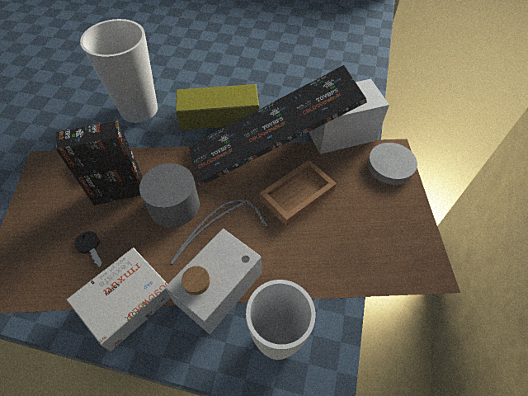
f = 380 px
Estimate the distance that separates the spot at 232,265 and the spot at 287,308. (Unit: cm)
6
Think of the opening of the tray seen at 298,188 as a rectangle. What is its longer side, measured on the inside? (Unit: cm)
7
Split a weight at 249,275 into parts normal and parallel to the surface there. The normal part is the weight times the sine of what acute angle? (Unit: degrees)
1
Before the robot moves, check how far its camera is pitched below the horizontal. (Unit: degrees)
56
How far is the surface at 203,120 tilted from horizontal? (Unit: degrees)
90
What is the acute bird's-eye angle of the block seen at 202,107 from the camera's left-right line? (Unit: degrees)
6
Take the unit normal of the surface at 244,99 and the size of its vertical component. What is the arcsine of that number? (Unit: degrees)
90
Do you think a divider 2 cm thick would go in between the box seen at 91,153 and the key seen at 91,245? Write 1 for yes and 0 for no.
1
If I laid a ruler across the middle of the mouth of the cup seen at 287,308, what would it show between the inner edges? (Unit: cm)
5
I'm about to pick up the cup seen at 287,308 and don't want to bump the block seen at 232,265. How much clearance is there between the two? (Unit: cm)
3
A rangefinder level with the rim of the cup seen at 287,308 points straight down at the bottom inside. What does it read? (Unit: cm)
8
